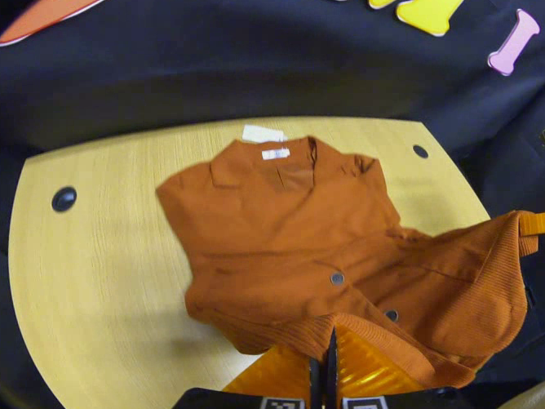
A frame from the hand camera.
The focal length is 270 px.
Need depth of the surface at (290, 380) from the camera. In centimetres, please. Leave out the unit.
7.6
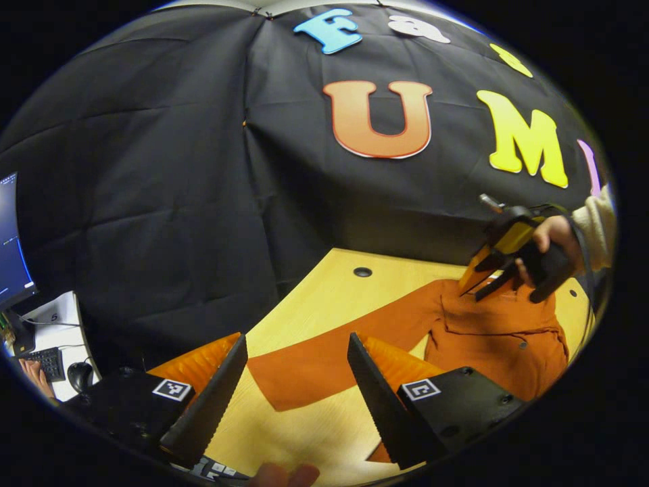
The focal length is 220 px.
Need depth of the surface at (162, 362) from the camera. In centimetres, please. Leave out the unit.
55.4
